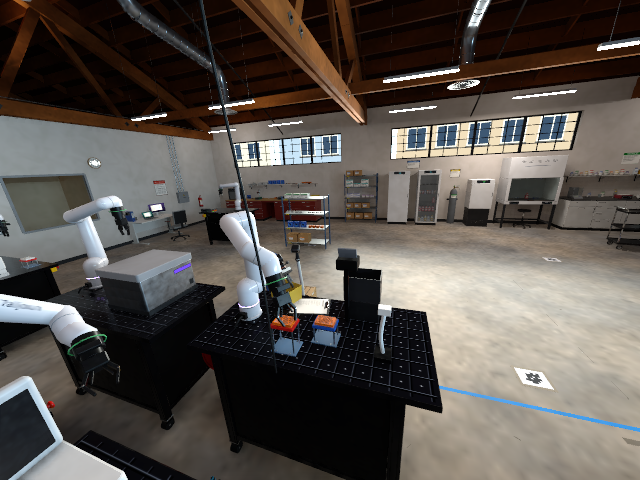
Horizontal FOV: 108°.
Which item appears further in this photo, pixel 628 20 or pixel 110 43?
pixel 110 43

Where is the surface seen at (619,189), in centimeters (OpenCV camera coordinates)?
(874.6, -147.5, 682.1)

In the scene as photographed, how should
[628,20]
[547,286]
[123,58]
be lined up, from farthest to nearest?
1. [123,58]
2. [628,20]
3. [547,286]

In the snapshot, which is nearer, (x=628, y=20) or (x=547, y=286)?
(x=547, y=286)

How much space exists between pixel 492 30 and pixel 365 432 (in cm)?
796.7

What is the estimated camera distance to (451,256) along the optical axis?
538.8 centimetres

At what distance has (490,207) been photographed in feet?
24.260

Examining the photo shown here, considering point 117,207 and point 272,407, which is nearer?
point 272,407

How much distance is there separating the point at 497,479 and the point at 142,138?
10.703 metres

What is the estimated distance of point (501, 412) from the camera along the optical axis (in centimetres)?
202.2

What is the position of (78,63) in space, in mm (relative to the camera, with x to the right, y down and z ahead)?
(-6276, -4587, 6070)

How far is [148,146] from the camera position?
7990 millimetres

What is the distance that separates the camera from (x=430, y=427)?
1.933 m

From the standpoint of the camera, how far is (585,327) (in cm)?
297.2

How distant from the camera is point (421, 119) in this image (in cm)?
782.2

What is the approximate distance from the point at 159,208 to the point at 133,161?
1630 millimetres

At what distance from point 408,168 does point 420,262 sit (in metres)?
4.549

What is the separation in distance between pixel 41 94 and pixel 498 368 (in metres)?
16.703

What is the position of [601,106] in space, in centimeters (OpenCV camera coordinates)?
(776.0, -368.0, 643.9)

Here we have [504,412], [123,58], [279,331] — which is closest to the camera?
[279,331]

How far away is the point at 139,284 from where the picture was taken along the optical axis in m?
1.822

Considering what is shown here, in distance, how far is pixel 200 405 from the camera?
2.207 meters

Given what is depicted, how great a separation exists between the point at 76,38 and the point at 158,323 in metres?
8.766
